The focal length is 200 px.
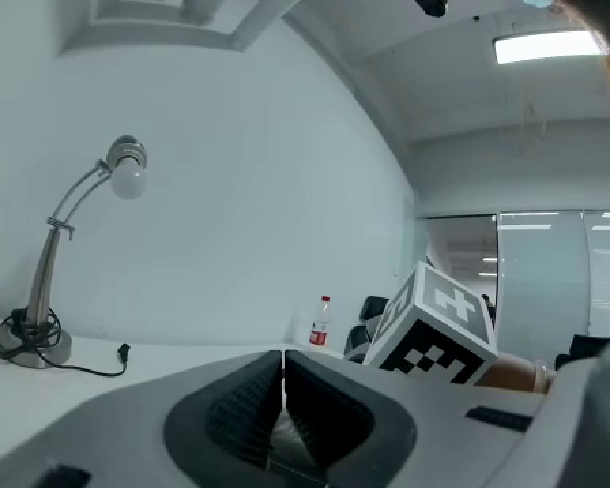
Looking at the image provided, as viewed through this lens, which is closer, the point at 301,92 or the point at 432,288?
the point at 432,288

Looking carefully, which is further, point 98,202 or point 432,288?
point 98,202

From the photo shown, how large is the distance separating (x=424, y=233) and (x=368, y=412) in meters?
2.699

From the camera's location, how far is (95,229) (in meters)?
0.355

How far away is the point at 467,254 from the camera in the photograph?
3014 millimetres

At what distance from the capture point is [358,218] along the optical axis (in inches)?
49.48

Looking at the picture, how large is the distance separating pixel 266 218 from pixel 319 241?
0.317 m

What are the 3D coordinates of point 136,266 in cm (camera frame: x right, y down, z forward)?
(-43.3, 5.6, 42.9)

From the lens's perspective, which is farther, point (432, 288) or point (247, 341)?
point (247, 341)

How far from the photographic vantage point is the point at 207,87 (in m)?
0.560

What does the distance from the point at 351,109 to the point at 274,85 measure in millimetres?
708

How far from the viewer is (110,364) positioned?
262mm

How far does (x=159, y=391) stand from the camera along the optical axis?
51mm

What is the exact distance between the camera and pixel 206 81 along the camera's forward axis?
0.554 metres

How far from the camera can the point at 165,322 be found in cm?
47.5

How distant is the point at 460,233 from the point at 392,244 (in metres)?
1.750

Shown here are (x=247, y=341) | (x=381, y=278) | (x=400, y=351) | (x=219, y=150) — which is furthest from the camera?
(x=381, y=278)

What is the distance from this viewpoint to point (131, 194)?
20.2 centimetres

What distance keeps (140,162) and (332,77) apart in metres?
1.378

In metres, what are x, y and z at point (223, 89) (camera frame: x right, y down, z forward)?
(-0.275, -0.559, 0.604)

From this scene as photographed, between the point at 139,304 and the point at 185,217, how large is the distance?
0.275 m

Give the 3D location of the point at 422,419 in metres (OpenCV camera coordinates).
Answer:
(0.036, 0.050, 0.045)

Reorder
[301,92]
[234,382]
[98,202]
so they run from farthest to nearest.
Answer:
[301,92]
[98,202]
[234,382]
